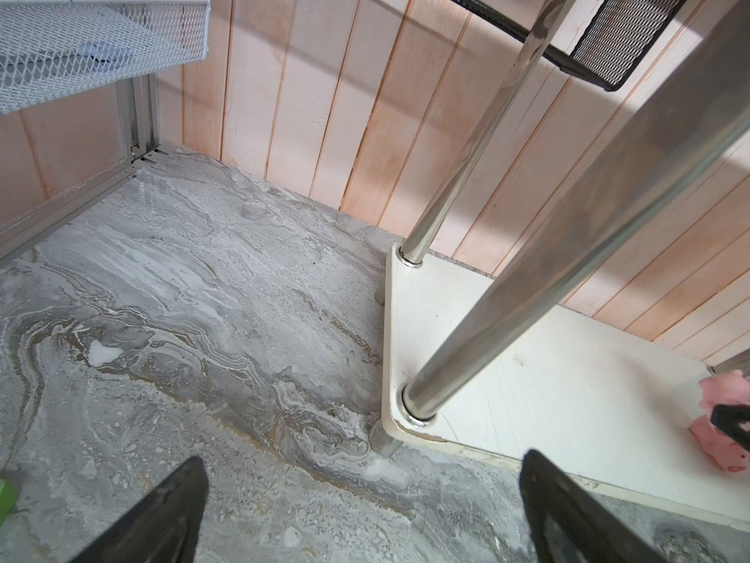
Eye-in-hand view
### Compared with the jaws, is the chrome leg @ (626, 192) on the left or the right?
right

### Would moving the gripper 17 centimetres in its pointing direction leave it still before the pink pig @ (726, 390)?
nope

### To point my fingers straight at the chrome leg @ (626, 192), up or down in my image?
up

### How far apart sideways are the gripper tips and the pink pig @ (726, 390), and in what direction? Report lengths in centimeters. Round it. Write numbers in words.
right twenty-nine centimetres

